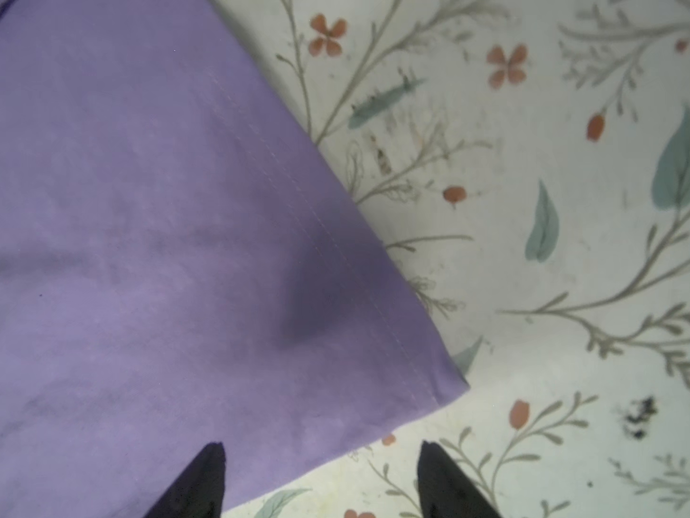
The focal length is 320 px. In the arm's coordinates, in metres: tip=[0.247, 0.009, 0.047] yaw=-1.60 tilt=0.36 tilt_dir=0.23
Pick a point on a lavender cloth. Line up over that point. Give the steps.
Lavender cloth: at (148, 293)
Going straight down, the gripper lands at: (330, 396)
Offset right in the image ≈ -0.075 m
Offset up in the image ≈ 0.040 m
Image right, in the arm's axes = (cos(yaw), sin(yaw)) = (cos(-1.60), sin(-1.60)) = (-0.029, -1.000)
Image up, in the arm's axes = (-sin(yaw), cos(yaw)) = (1.000, -0.029)
Move = offset right · image right + offset up · image up = -0.075 · (-0.029, -1.000) + 0.040 · (1.000, -0.029) = (0.042, 0.074) m
Goal = tip + move = (0.247, 0.009) + (0.042, 0.074) = (0.289, 0.083) m
Distance to move = √(0.042² + 0.074²) = 0.085 m
Lined up already (within 0.02 m)? 0.085 ≥ 0.02, so no
